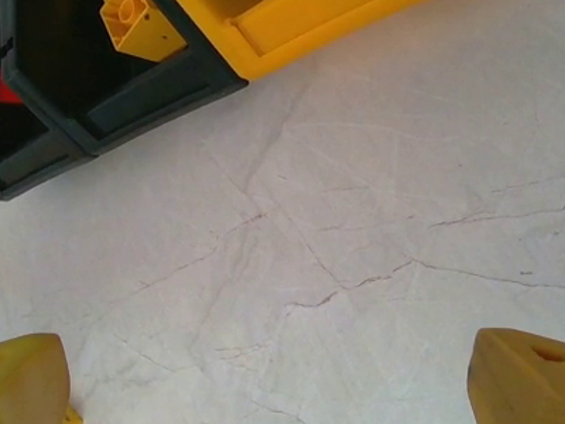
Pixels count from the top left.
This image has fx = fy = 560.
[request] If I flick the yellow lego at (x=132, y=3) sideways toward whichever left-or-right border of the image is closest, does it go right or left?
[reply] Left.
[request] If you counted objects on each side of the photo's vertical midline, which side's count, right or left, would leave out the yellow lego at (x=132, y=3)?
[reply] Right.
